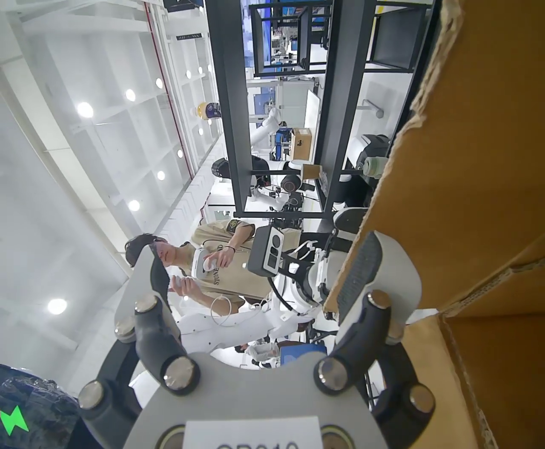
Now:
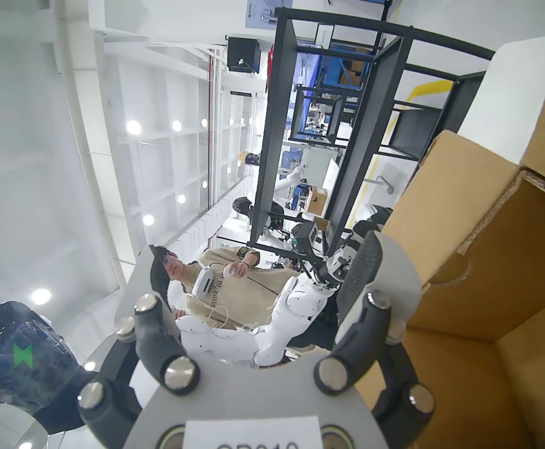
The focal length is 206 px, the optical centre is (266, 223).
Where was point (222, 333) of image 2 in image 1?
[229, 322]
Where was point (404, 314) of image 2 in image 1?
on the gripper
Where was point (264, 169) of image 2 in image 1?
[229, 121]
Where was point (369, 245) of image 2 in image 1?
on the gripper
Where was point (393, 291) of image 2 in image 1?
on the gripper
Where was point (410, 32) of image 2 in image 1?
out of view
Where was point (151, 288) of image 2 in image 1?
on the gripper
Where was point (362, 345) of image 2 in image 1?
on the gripper
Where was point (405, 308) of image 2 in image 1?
on the gripper
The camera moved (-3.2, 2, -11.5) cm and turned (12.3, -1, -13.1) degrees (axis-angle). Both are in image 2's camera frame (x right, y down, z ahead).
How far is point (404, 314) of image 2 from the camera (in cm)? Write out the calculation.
In image 1: it moves with the camera, so can't triangulate
Estimated depth ≈ 7.5 cm
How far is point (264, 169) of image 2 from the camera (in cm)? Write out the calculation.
In image 1: (229, 121)
Lens distortion: small
Without the rotation = (229, 121) rotated by (-12.3, 1, 13.1) degrees = (253, 167)
Parallax in x = 253 - 264 = -11 px
Pixels from centre = 253 - 266 = -13 px
Depth = (focal length × move right - pixels from centre × move ahead) / parallax = (206 × (-3.2) - (-13) × (-11.5)) / (-11) = (-659.2 - 149.5) / (-11) = -808.7 / (-11) = 73.5 cm
